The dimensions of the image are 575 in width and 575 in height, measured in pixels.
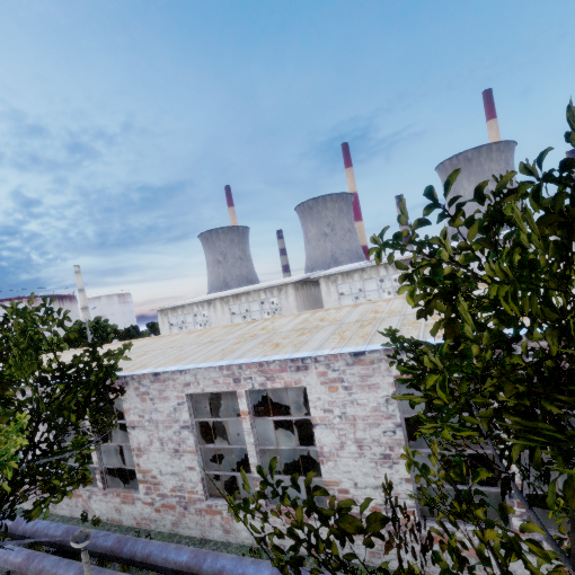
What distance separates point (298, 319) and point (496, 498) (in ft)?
25.3

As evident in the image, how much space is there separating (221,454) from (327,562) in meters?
11.5

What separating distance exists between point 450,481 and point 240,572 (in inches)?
237

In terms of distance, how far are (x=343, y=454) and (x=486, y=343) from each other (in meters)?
6.79

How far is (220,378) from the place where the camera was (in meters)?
9.41

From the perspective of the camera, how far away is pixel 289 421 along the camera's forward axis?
18.6 metres

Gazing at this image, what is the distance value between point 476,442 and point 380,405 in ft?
10.7

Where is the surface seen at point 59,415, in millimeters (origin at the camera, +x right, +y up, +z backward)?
(-5150, -2919, -7656)

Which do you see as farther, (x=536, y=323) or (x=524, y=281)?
(x=536, y=323)

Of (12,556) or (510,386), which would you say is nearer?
(510,386)

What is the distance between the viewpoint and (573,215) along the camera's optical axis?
1.64m

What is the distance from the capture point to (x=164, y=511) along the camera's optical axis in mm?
10390

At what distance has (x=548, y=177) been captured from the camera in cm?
165

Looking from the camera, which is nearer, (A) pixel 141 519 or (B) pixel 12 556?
(B) pixel 12 556

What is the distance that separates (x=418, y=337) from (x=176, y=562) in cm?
715

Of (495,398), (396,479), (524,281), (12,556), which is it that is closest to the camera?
(524,281)

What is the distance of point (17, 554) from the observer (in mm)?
8243

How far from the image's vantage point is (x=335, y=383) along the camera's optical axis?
8170 mm

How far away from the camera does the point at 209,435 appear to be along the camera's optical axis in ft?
59.6

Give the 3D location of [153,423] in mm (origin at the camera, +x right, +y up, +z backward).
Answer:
(-4047, -4159, -10406)

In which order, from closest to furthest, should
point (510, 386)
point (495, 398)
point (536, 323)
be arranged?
point (495, 398)
point (536, 323)
point (510, 386)

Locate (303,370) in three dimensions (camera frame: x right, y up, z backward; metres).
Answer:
(0.37, -2.02, -8.46)

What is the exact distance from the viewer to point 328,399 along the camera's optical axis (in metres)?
8.25
